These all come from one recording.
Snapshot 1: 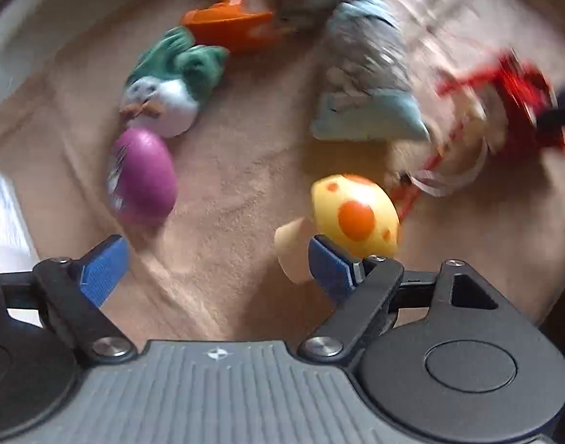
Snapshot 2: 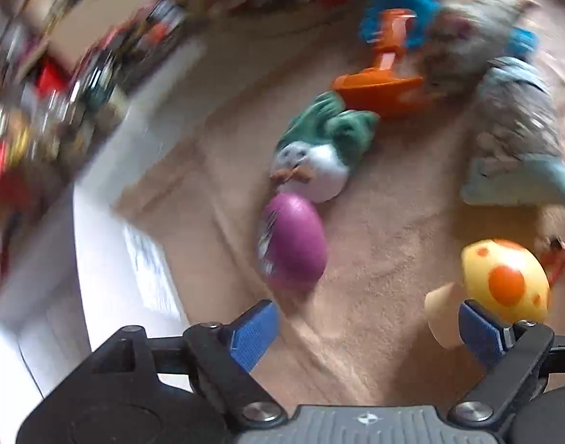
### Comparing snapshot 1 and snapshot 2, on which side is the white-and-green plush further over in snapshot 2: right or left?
right

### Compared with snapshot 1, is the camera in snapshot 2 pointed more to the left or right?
left

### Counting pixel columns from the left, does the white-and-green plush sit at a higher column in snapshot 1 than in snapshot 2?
no

